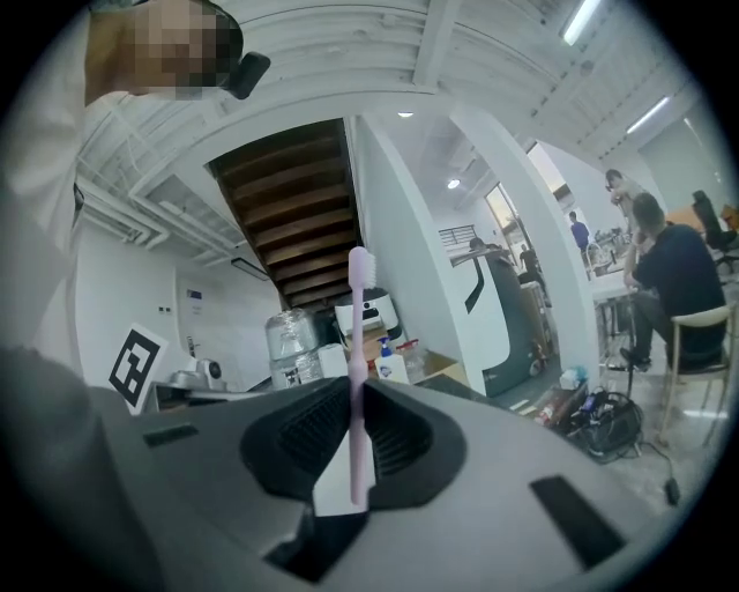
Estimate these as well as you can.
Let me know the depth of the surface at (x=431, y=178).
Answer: 5.03 metres
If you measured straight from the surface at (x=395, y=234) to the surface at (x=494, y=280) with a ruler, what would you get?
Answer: 0.79 metres
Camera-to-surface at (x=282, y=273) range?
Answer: 2.09 metres
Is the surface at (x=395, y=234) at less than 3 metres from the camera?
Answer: yes
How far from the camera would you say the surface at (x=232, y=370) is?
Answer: 2.26 metres
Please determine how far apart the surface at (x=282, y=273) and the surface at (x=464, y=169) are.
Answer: 6.08 metres
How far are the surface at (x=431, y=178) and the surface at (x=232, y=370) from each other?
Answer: 7.25 metres
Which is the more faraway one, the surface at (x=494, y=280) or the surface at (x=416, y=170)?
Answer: the surface at (x=416, y=170)
